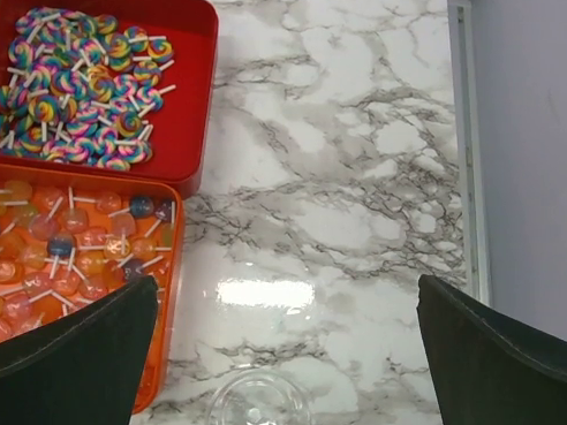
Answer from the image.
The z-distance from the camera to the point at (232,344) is 41 cm.
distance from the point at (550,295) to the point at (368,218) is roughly 19 cm
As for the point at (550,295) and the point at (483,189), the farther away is the point at (483,189).
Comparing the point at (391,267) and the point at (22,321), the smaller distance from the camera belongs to the point at (22,321).
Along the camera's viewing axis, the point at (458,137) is 51 cm out.
